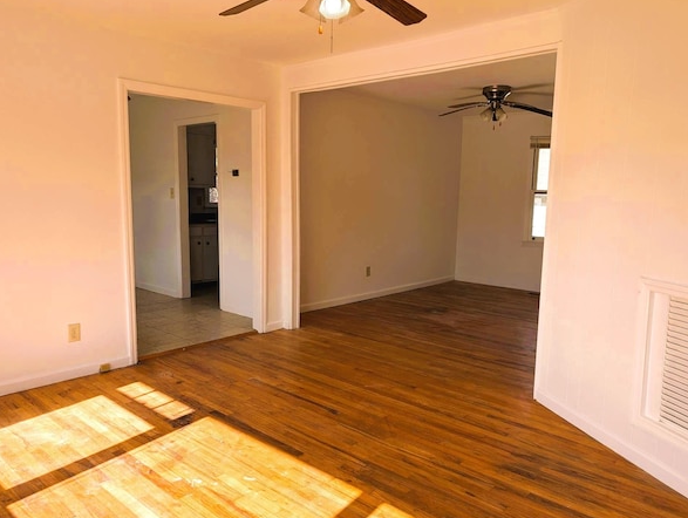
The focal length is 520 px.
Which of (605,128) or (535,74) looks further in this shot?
(535,74)

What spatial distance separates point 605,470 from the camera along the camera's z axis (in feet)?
8.53

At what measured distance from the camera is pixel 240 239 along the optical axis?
541 cm

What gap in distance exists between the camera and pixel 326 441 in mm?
2823

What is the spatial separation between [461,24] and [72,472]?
3.48 metres

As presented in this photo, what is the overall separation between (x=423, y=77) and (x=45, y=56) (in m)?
3.24

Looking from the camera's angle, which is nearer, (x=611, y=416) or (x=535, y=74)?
(x=611, y=416)

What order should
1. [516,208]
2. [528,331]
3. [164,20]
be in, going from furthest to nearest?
[516,208]
[528,331]
[164,20]

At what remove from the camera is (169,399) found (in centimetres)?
333

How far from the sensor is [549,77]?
497cm

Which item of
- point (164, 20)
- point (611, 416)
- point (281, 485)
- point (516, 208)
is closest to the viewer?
point (281, 485)

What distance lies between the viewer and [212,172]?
725 centimetres

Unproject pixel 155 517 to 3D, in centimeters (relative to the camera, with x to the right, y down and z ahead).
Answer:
(-78, 107, 212)

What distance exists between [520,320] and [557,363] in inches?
95.3

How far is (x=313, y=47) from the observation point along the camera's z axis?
13.5 feet

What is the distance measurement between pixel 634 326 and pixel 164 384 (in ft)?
9.58

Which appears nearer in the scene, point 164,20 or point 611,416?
point 611,416

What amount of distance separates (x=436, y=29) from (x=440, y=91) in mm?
2213

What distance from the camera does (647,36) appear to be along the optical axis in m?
2.61

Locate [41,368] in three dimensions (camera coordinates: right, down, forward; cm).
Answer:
(-206, 75, 349)

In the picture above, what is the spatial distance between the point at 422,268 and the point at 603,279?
4616 mm

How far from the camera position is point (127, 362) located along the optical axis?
393 cm

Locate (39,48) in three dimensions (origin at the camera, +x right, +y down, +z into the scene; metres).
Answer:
(-1.96, -1.35, 3.32)
